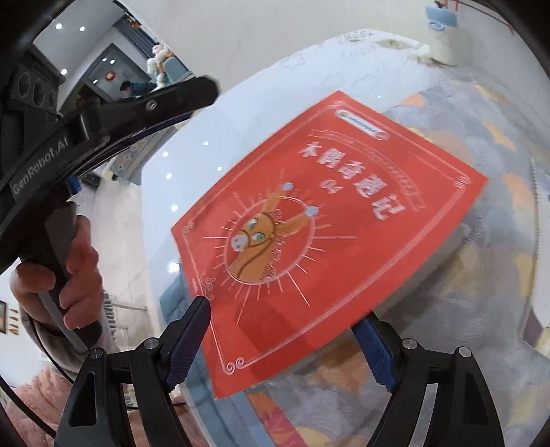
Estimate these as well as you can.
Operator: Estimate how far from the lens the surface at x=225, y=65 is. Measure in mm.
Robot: 871 millimetres
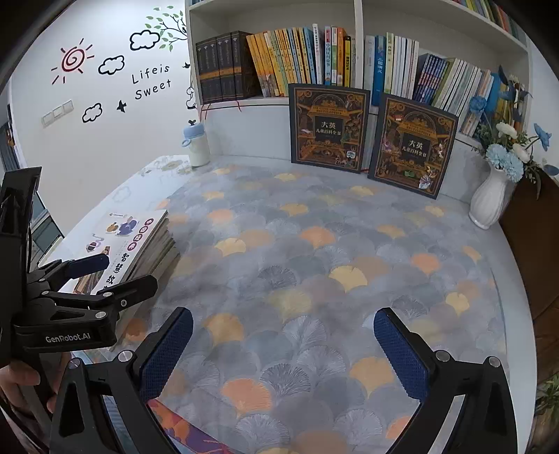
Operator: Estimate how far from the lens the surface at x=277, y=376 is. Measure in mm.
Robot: 206 millimetres
